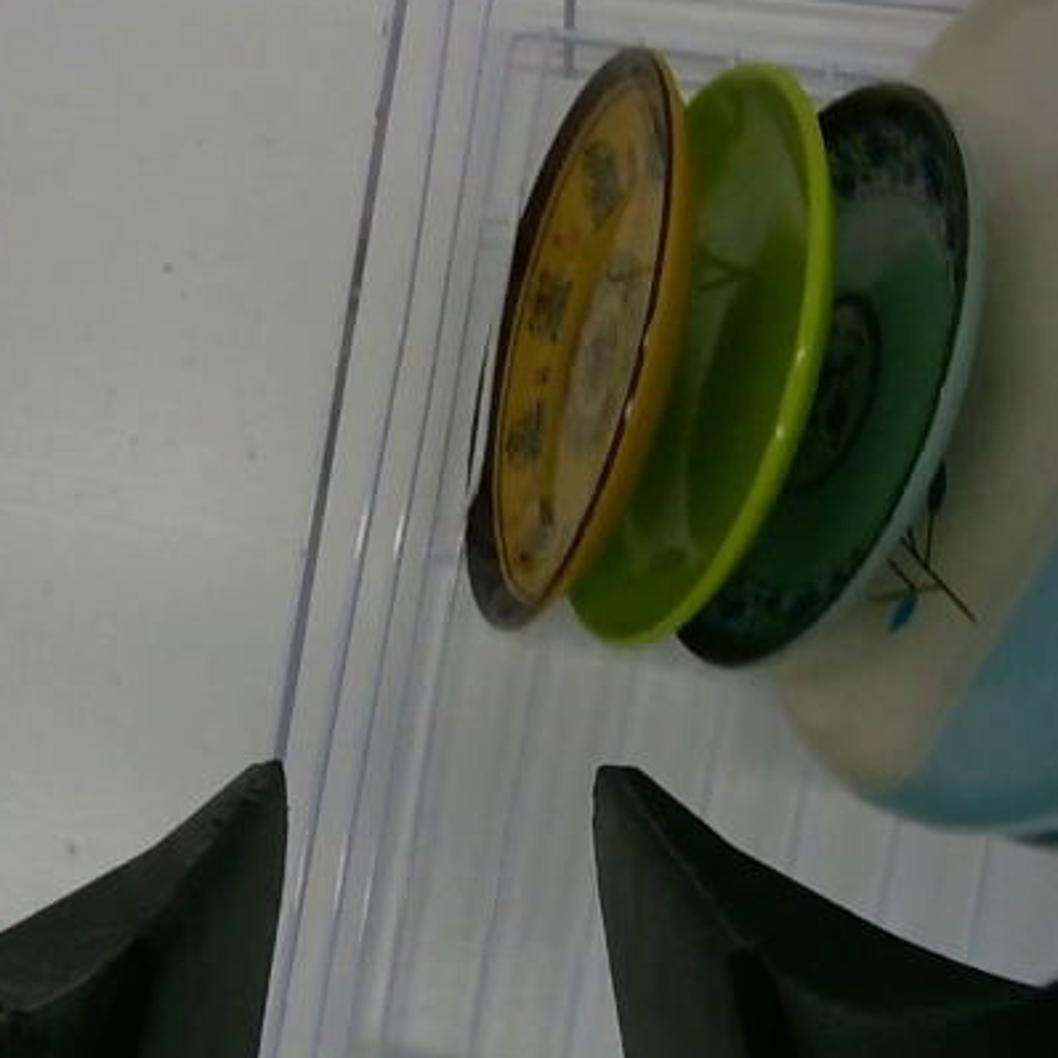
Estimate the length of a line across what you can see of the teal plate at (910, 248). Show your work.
Physical size ≈ 12.4 cm
Opposite edges: (790, 648), (937, 107)
Size in the image = √((937 - 790)² + (648 - 107)²) = 561 px
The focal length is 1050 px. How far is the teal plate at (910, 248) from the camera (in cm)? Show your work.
Depth = focal length · physical size / size in the image = 1050 · 12.4 / 561 = 23.2 cm
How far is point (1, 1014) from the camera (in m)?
0.07
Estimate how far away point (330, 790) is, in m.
0.36
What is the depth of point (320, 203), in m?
0.36
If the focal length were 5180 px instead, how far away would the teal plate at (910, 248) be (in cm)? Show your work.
Depth = focal length · physical size / size in the image = 5180 · 12.4 / 561 = 114.5 cm
